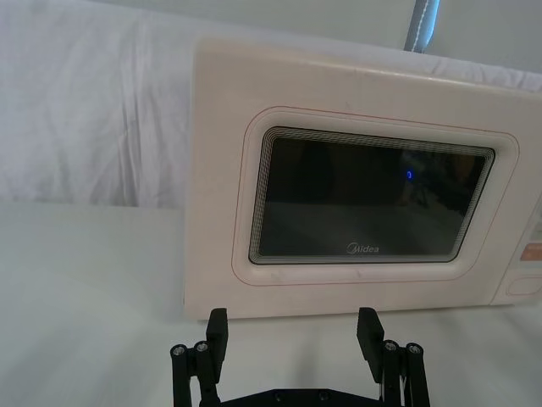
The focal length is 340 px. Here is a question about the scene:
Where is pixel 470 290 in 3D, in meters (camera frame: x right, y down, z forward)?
(0.225, 0.099, 0.380)

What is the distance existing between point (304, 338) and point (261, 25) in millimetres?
707

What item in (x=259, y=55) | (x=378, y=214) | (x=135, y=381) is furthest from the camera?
(x=378, y=214)

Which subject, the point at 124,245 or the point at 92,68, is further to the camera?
the point at 92,68

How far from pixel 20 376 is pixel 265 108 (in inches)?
10.95

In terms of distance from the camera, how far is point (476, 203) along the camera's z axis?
34.0 cm

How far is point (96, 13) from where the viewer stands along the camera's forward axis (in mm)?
508

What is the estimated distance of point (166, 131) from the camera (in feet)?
1.94

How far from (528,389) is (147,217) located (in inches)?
19.84

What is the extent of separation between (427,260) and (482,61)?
815mm

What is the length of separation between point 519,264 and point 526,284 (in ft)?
0.12

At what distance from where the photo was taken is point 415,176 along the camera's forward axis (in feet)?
1.02

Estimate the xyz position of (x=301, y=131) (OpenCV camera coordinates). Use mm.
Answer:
(21, -57, 261)

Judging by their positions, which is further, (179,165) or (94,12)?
(179,165)

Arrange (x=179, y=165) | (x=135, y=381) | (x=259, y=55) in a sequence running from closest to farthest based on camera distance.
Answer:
(x=259, y=55) → (x=135, y=381) → (x=179, y=165)

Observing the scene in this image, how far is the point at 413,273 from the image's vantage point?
0.35 m

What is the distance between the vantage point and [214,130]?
241 millimetres

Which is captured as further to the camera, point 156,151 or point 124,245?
point 156,151

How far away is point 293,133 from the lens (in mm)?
261

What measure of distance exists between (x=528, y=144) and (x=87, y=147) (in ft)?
2.04

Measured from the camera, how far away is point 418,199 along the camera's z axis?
1.059 ft

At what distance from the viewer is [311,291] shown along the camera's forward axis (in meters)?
0.33

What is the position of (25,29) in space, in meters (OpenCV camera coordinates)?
(-0.371, -0.262, 0.499)
